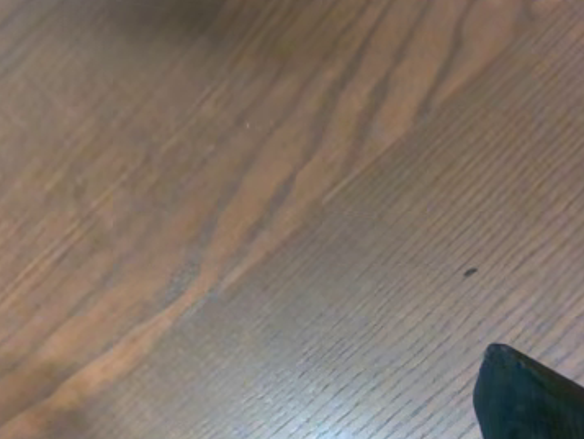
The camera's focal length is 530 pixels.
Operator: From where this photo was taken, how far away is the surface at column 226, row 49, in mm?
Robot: 297
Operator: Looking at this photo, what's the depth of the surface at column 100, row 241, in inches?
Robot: 11.9
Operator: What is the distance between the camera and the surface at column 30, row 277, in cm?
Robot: 30.6
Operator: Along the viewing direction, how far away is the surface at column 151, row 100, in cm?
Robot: 30.0
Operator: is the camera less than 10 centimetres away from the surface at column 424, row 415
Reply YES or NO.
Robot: NO.
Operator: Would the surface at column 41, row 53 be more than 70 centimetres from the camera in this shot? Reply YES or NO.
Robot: NO.
